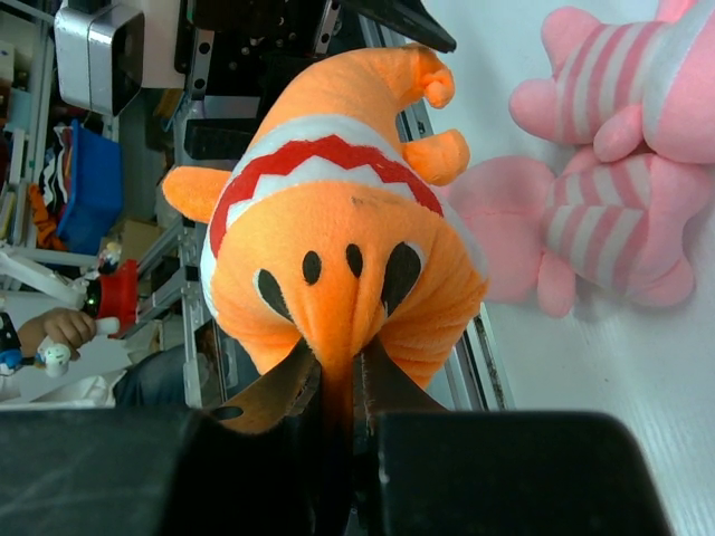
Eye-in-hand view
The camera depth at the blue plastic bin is 102.7 inches.
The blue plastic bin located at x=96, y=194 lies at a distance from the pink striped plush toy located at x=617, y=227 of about 115.8 inches.
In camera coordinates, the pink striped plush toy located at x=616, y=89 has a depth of 11.1 inches.
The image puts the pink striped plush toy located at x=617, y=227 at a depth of 10.4 inches.
